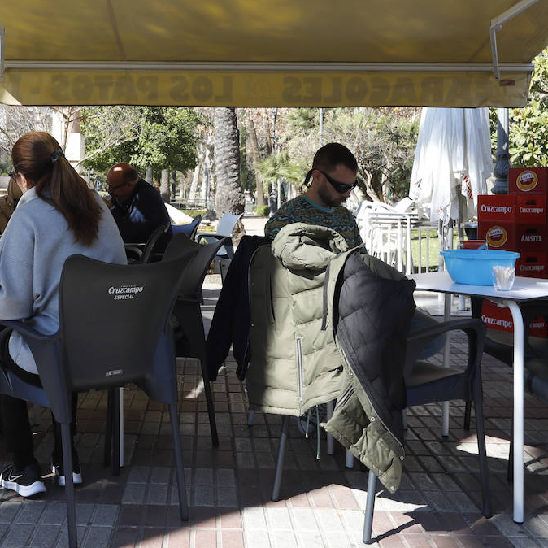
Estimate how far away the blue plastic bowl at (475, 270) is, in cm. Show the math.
Endpoints: (440, 253), (519, 256)
Physical size ≈ 32.8 cm
Size in pixels = √((519 − 440)² + (256 − 253)²) = 79 px
Focal length ≈ 810 px
Distance from the camera = focal length × physical size ÷ size in pixels = 810 × 32.8 ÷ 79 = 336.3 cm
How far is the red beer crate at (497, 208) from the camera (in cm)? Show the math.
Endpoints: (477, 207), (517, 207)
Physical size ≈ 35.5 cm
Size in pixels = 517 − 477 = 40 px
Distance from the camera = focal length × physical size ÷ size in pixels = 810 × 35.5 ÷ 40 = 718.9 cm
